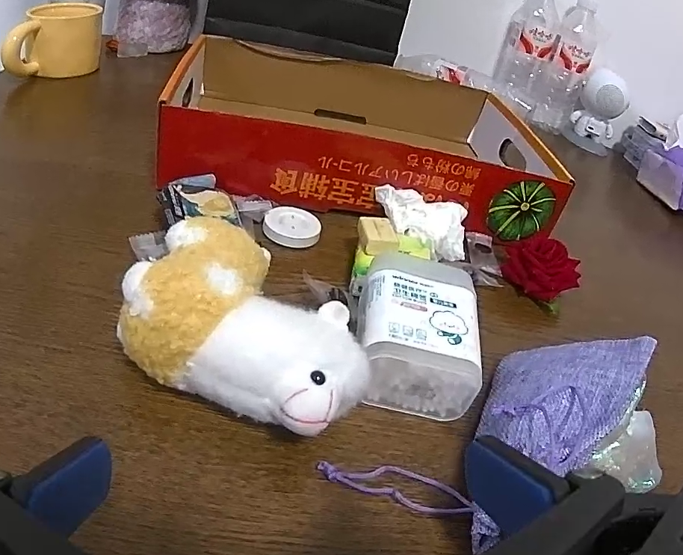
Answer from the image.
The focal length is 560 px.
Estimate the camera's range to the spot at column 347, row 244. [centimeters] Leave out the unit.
40.6
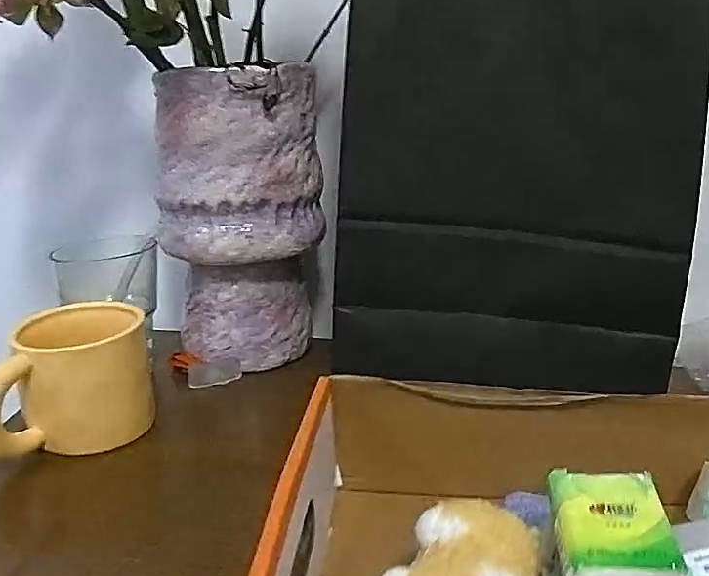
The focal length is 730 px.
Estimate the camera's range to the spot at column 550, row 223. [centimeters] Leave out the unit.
50.2
